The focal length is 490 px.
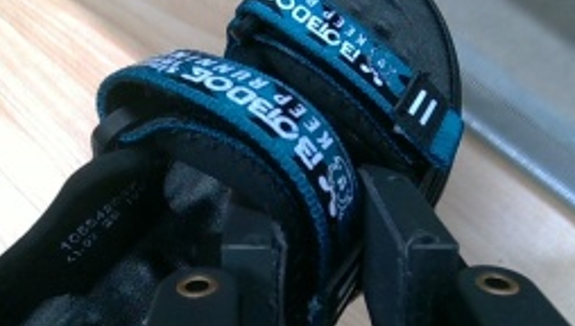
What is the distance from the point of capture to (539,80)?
11.04 inches

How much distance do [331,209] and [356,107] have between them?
32mm

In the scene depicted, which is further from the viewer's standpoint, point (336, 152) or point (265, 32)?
point (265, 32)

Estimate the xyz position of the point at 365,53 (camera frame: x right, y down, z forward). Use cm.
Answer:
(1.9, -2.6, 11.9)

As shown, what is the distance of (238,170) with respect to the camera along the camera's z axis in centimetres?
9.0

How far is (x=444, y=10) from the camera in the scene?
0.953 feet

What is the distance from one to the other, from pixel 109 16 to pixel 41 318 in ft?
0.80

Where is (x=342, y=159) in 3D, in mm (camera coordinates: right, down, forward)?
(11, -1, 97)

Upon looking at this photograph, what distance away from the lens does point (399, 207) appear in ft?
0.28

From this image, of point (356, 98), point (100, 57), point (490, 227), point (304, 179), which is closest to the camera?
point (304, 179)

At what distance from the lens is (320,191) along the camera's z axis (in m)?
0.09

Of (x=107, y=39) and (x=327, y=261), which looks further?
(x=107, y=39)

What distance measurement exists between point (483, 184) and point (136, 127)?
216mm

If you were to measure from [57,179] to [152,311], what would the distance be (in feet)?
0.76

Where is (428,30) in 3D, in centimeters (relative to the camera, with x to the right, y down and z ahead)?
(4.2, -3.9, 14.7)

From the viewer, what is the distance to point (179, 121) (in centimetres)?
9.4

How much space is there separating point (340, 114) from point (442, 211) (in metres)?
0.17

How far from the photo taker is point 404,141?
0.385ft

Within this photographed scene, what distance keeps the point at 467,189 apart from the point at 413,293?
206mm

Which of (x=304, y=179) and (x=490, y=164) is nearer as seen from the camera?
(x=304, y=179)

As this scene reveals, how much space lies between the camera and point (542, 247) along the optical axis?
0.851 feet

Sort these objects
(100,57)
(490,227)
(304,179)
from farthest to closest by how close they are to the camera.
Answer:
(100,57) → (490,227) → (304,179)

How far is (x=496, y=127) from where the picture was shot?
271 millimetres
